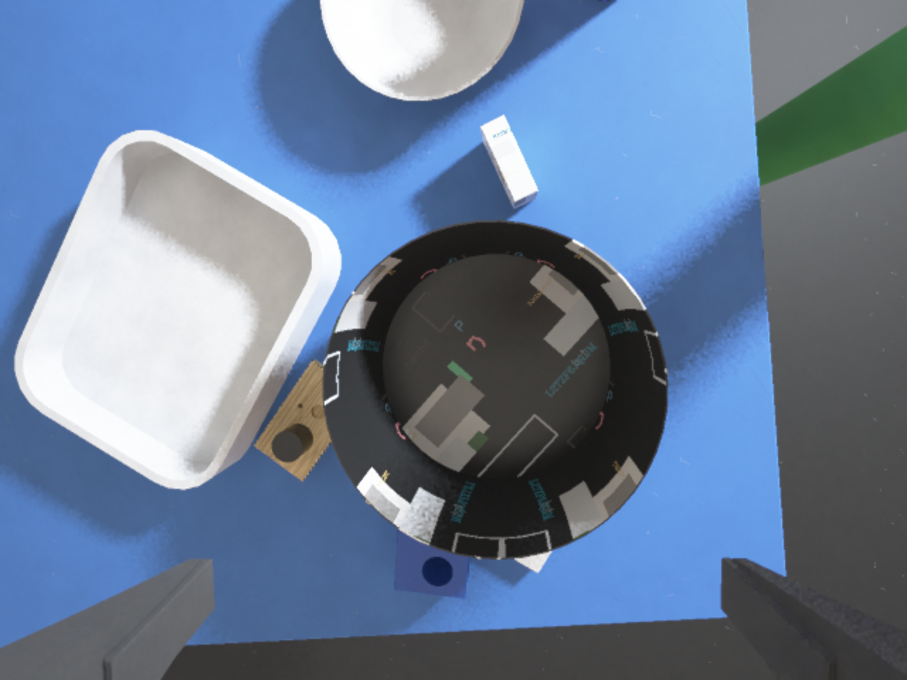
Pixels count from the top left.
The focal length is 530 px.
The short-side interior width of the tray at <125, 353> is 199 millimetres.
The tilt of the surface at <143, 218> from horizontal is 0°.
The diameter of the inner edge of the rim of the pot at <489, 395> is 239 millimetres.
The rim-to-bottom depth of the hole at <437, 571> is 36 millimetres.
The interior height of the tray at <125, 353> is 43 millimetres.
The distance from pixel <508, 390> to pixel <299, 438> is 193 millimetres.
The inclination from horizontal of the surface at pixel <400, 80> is 43°.
